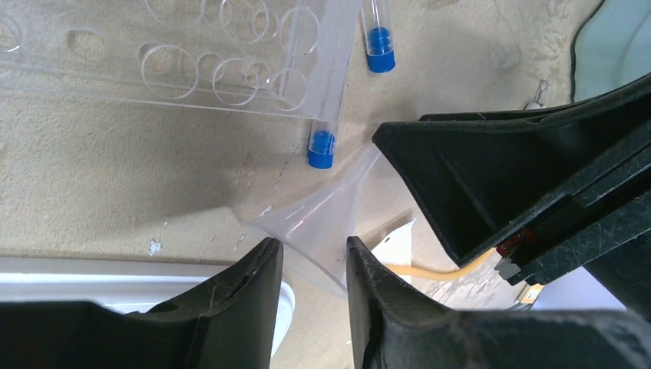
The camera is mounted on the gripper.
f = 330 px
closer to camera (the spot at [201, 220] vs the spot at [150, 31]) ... The spot at [150, 31].
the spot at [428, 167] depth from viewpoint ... 15.9 centimetres.
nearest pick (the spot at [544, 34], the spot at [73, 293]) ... The spot at [73, 293].
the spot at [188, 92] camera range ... 12.6 centimetres.
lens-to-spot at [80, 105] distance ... 10.9 centimetres.
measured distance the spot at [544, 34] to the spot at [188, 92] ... 26.8 centimetres.
